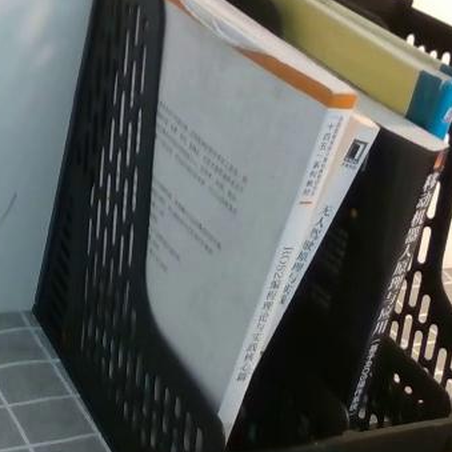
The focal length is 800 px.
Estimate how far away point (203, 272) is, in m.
0.426
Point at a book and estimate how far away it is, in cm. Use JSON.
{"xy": [254, 115], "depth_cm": 37.6}
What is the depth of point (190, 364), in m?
0.446
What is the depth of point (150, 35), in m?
0.454
